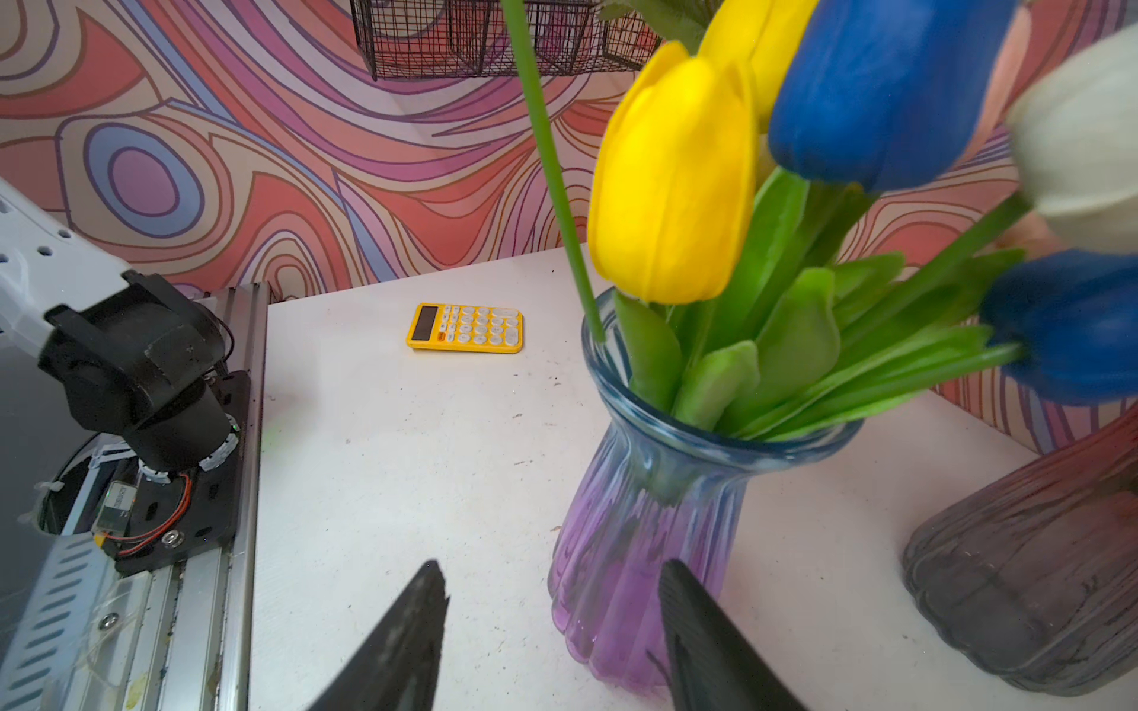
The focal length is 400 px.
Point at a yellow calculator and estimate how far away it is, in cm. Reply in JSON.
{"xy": [448, 327], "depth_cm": 50.6}
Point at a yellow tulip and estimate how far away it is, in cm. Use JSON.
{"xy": [673, 181], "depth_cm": 7.3}
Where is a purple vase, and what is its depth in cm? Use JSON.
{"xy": [654, 509], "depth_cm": 17.1}
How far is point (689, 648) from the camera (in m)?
0.080
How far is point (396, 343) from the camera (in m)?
0.499
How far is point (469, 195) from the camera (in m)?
0.670
